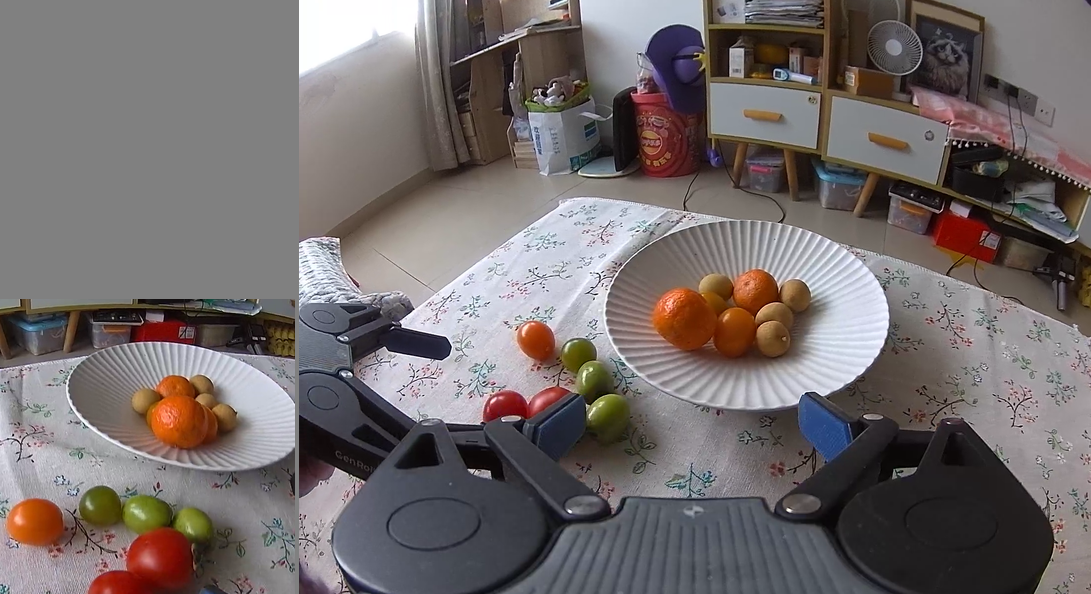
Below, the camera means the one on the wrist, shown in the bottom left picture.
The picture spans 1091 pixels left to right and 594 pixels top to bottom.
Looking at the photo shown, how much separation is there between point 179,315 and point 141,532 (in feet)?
4.034

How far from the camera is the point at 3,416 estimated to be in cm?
29.7

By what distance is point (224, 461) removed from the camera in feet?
0.771

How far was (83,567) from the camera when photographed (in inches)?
7.65

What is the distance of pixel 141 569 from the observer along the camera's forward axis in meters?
0.172

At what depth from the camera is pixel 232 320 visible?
136.3 cm

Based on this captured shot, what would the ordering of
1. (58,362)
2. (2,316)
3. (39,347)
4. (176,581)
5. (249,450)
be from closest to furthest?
(176,581), (249,450), (58,362), (2,316), (39,347)

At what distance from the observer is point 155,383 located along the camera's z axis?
349 millimetres

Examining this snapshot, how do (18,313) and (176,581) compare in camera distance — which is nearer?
(176,581)

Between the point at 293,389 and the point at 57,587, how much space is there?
0.414 metres

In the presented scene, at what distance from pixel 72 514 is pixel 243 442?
0.506ft

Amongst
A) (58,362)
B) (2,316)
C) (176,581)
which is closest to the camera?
(176,581)

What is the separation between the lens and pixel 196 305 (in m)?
1.223

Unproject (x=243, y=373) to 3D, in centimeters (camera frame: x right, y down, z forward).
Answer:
(10.5, -8.1, 35.4)

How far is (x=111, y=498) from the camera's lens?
217 millimetres

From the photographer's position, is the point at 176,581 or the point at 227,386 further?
the point at 227,386

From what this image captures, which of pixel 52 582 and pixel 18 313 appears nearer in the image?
pixel 52 582

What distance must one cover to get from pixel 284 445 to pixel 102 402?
15.6cm

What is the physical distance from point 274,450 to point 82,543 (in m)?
0.159

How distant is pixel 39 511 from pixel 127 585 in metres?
0.074

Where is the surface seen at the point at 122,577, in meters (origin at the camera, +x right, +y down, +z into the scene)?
(-0.012, 0.065, 0.160)

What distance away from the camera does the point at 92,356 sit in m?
0.328

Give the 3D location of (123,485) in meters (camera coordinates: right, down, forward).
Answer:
(-0.018, 0.029, 0.252)
